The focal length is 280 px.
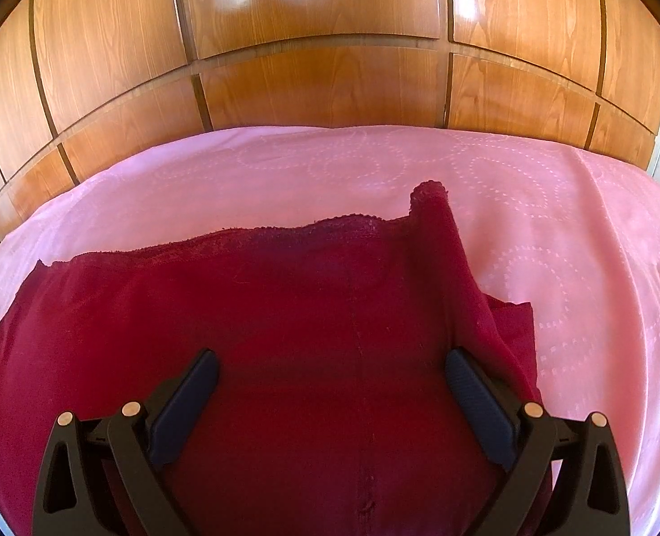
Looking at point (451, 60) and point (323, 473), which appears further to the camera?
point (451, 60)

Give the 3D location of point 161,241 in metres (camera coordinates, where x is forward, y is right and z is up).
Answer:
(0.208, -0.147, 0.024)

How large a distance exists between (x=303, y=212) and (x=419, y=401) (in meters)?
0.158

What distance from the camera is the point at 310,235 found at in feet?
0.501

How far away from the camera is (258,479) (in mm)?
79

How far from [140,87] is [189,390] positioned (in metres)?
0.472

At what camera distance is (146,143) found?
371mm

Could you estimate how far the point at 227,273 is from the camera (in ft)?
0.488

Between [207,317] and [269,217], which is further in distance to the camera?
[269,217]

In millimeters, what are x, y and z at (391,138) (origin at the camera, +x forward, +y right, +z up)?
(295, 73, 153)

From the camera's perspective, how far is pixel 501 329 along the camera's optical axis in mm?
114

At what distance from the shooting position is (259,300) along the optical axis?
138 mm

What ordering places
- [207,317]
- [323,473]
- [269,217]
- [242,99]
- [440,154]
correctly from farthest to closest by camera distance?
[242,99] → [440,154] → [269,217] → [207,317] → [323,473]

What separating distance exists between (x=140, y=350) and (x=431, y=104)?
440 millimetres

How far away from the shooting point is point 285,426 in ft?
0.316

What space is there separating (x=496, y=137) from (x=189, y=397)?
43.5 centimetres

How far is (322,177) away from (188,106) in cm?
28.5

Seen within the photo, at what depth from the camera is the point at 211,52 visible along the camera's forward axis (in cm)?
27.1

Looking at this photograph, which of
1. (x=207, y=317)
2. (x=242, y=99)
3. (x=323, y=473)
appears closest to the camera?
(x=323, y=473)

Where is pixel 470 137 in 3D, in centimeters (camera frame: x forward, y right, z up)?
(30.1, 18.6, 17.3)

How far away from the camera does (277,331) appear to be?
0.416 ft

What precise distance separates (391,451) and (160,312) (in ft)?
0.454

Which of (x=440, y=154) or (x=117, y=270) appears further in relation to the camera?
(x=440, y=154)
